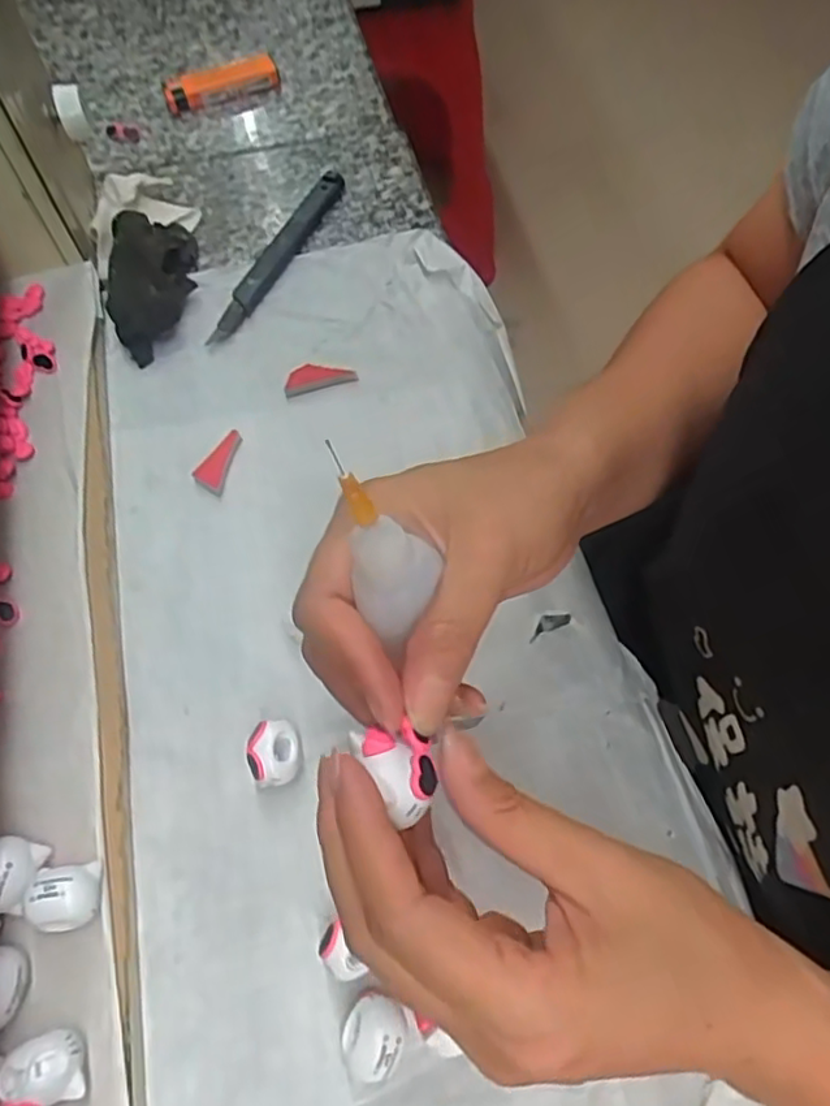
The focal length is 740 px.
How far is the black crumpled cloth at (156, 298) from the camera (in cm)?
41.2
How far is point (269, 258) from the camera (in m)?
0.43
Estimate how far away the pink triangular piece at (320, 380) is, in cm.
39.5
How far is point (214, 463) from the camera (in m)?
0.37
